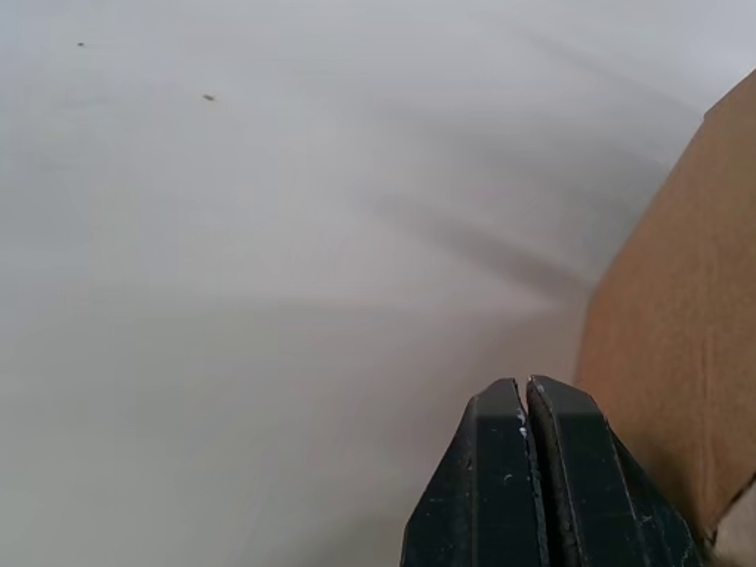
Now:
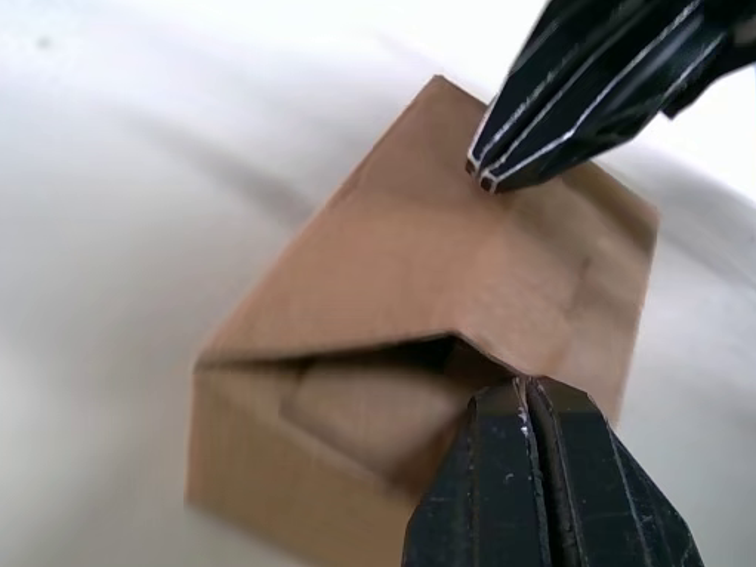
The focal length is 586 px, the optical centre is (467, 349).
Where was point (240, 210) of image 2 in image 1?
[464, 271]
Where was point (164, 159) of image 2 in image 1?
[369, 218]
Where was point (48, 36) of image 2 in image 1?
[206, 84]
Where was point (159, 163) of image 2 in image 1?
[365, 225]
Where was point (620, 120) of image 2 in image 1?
moved
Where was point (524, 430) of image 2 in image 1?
on the gripper
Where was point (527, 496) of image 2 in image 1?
on the gripper
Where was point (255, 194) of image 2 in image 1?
[471, 247]
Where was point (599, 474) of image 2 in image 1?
on the gripper
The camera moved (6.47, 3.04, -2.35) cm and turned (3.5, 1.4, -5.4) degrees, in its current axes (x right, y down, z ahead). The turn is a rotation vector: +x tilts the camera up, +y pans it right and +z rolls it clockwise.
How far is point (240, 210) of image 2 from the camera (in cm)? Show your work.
In image 1: (464, 271)
Lens distortion: small
Without the rotation = (464, 271) rotated by (-3.5, -1.4, 5.4) degrees = (455, 307)
Shift in x = 455 - 240 = 215 px
Pixels from centre = 455 - 467 = -12 px
Depth = (focal length * move right - pixels from centre * move ahead) / shift = (586 * 6.47 - (-12) * (-2.35)) / 215 = (3791.42 - 28.2) / 215 = 3763.22 / 215 = 17.5 cm
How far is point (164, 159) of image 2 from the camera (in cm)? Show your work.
In image 1: (369, 218)
Lens distortion: small
Without the rotation = (369, 218) rotated by (-3.5, -1.4, 5.4) degrees = (367, 245)
Shift in x = 367 - 164 = 203 px
Pixels from centre = 367 - 467 = -100 px
Depth = (focal length * move right - pixels from centre * move ahead) / shift = (586 * 6.47 - (-100) * (-2.35)) / 203 = (3791.42 - 235) / 203 = 3556.42 / 203 = 17.5 cm
